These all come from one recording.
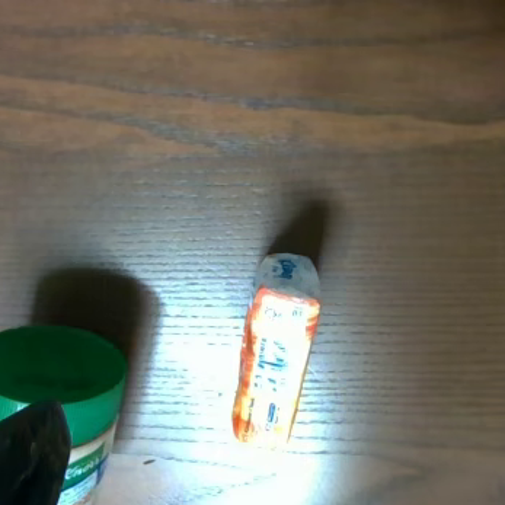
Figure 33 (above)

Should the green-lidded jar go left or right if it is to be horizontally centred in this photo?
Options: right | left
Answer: right
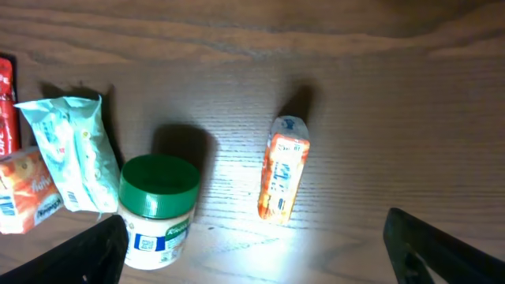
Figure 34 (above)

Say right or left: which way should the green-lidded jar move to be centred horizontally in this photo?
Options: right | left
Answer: right
